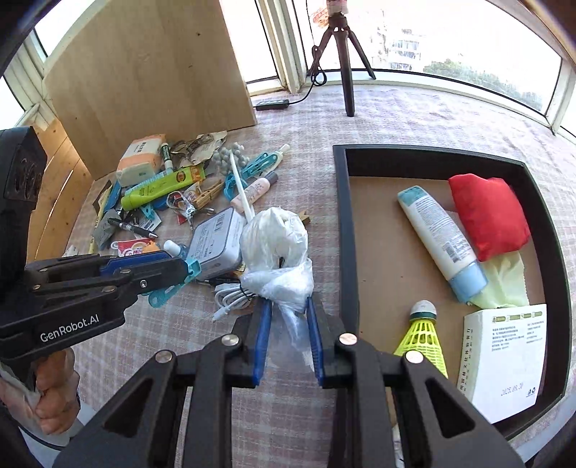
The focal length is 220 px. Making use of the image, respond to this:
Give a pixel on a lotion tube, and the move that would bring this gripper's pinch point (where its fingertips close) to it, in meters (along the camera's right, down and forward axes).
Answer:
(441, 241), offset (0.147, -0.035, 0.049)

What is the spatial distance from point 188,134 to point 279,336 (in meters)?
0.417

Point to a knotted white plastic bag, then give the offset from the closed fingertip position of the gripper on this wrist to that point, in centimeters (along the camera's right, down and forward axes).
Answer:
(275, 248), offset (-0.8, -3.2, -1.4)

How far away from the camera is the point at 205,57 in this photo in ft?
0.821

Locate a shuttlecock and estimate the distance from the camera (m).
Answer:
[421, 335], 0.145 m

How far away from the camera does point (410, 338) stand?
15.2 cm

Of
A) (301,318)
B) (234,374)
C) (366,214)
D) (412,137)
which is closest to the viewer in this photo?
(234,374)

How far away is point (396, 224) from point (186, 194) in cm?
29.0

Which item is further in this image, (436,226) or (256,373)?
(436,226)

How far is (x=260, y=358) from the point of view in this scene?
72 millimetres

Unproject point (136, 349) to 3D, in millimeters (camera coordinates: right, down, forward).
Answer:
(-203, 147, 218)

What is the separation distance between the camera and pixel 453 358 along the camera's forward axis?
0.148 metres

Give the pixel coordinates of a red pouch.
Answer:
(486,220)

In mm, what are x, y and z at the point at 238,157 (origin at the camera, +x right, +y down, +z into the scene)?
(-68, -110, 278)

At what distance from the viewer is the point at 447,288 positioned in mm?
180

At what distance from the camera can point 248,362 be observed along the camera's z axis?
2.73 inches

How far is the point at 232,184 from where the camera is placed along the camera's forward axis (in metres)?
0.289

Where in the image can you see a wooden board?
(144,79)

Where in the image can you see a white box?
[504,356]

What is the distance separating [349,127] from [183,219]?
0.954ft

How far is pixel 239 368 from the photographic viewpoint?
0.066m

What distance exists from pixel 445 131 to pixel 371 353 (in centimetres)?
39.3

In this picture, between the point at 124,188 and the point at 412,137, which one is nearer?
the point at 412,137
